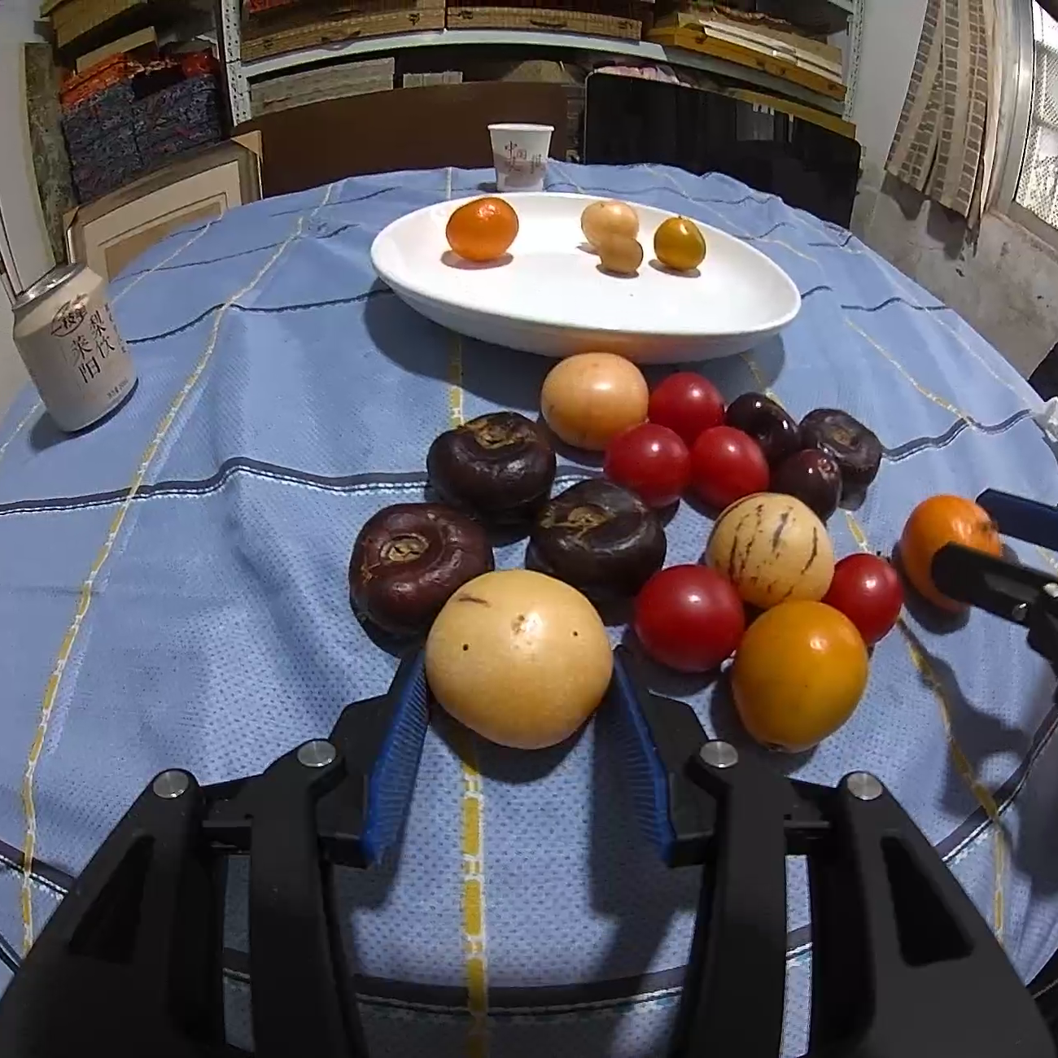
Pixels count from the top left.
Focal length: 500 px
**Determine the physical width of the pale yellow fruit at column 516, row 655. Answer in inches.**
~1.6 in

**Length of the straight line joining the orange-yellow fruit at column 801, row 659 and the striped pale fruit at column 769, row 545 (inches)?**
~1.4 in

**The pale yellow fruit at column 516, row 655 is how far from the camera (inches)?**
~4.0 in

